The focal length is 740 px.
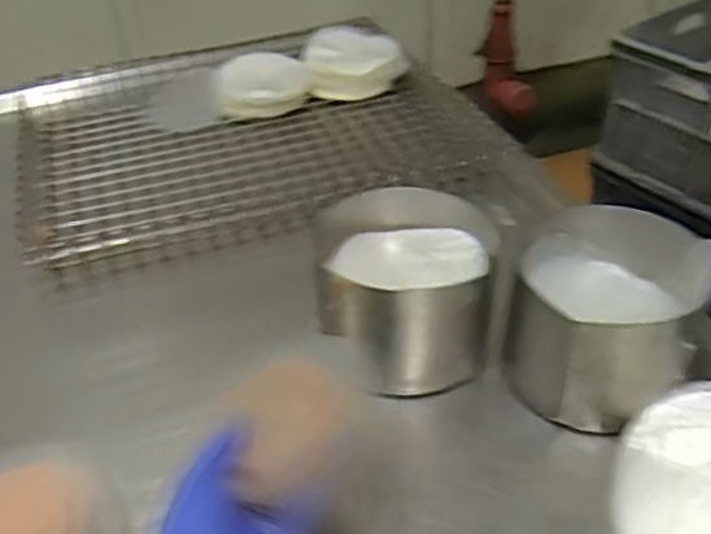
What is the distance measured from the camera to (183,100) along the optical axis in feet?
3.295

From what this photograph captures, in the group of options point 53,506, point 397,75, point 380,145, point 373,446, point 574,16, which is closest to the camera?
point 53,506

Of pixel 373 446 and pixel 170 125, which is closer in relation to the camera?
pixel 373 446

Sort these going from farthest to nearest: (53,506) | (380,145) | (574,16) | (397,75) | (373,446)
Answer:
1. (574,16)
2. (397,75)
3. (380,145)
4. (373,446)
5. (53,506)

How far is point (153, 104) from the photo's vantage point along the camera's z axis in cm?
102.3

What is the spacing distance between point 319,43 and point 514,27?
1425mm

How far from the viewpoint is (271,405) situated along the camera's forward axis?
0.450 metres

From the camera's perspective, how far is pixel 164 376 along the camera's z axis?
2.043 feet

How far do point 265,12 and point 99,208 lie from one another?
1.669m

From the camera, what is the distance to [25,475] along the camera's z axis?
0.511 meters

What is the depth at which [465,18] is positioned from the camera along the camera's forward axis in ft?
7.606

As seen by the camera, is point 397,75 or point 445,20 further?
point 445,20

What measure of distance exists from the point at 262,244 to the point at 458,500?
352mm

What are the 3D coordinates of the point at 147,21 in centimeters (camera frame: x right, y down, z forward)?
(-59.9, -70.8, 213.7)

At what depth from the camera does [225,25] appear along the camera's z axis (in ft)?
7.536

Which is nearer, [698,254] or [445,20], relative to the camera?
[698,254]

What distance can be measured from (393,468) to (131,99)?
709mm

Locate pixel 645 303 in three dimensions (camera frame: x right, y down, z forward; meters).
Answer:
(0.235, 0.030, 0.601)

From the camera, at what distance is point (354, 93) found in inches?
39.18

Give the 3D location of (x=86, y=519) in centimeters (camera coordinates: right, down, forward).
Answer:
(-17.6, 16.5, 48.7)

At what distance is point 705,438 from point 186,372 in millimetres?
395

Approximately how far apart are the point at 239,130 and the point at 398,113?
0.208 meters

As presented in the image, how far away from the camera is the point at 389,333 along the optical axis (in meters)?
0.566
